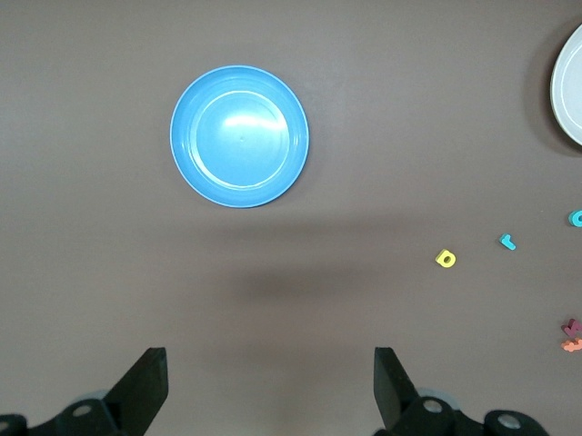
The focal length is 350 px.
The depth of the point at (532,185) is 52.6 centimeters.
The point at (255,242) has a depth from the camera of 55.4 centimeters.
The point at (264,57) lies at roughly 50.3 centimeters from the camera.
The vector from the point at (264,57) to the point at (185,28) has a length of 11.8 centimeters.
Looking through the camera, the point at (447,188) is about 53.0 centimeters away.
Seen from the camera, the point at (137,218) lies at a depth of 55.1 centimeters.
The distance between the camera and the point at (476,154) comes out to 52.0 centimeters.
